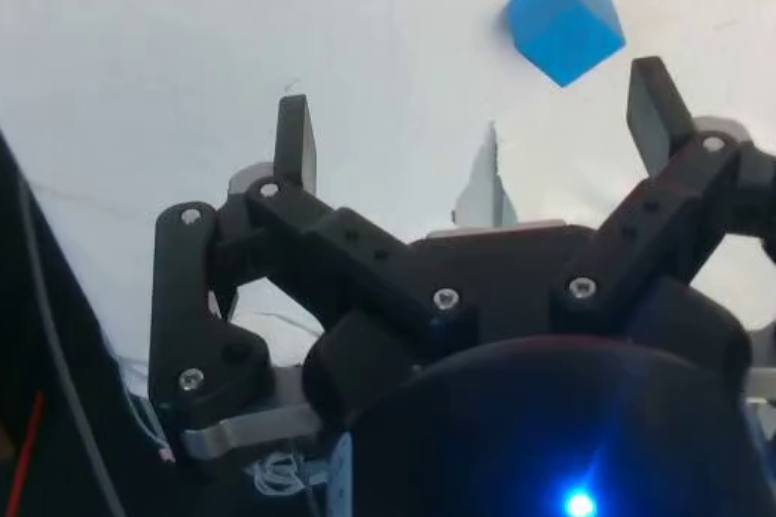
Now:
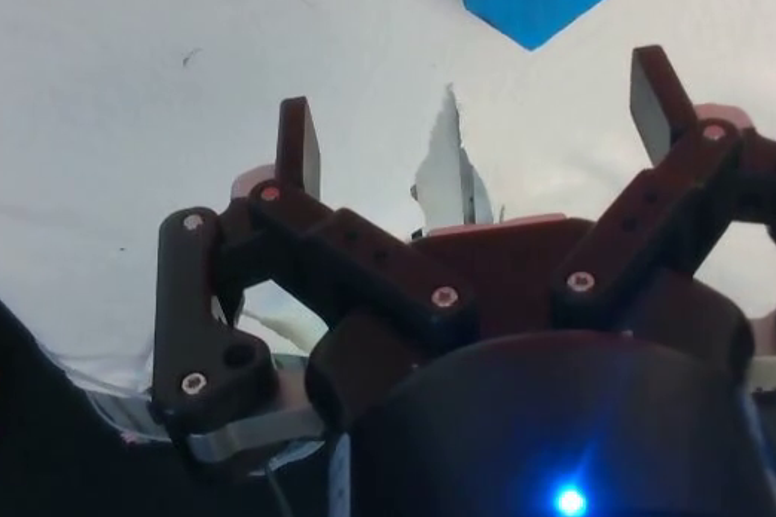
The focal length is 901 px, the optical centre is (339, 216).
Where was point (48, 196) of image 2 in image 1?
[149, 202]
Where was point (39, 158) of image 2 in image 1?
[150, 167]
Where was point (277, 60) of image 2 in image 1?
[357, 92]
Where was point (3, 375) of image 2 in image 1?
[50, 396]
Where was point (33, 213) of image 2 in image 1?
[134, 217]
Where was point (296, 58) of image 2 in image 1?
[372, 92]
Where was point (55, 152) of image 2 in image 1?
[165, 162]
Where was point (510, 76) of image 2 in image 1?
[541, 117]
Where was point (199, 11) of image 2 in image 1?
[303, 48]
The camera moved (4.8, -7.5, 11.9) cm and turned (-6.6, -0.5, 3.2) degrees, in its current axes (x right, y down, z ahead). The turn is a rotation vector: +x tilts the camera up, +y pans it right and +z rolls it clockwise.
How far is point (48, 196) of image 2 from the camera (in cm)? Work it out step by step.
Same point in image 1: (149, 202)
Lens distortion: small
Corrected for the turn = (149, 202) rotated by (6.6, 0.5, -3.2) degrees = (152, 108)
Disparity in x = 152 - 48 = 104 px
Pixels from centre = 152 - 339 = -187 px
Depth = (focal length × move right - pixels from centre × move ahead) / disparity = (901 × 4.8 - (-187) × 11.9) / 104 = (4324.8 - (-2225.3)) / 104 = 6550.1 / 104 = 63.0 cm
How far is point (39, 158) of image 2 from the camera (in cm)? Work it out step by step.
Same point in image 1: (150, 167)
Lens distortion: small
Corrected for the turn = (150, 167) rotated by (6.6, 0.5, -3.2) degrees = (151, 73)
Disparity in x = 151 - 39 = 112 px
Pixels from centre = 151 - 339 = -188 px
Depth = (focal length × move right - pixels from centre × move ahead) / disparity = (901 × 4.8 - (-188) × 11.9) / 112 = (4324.8 - (-2237.2)) / 112 = 6562 / 112 = 58.6 cm
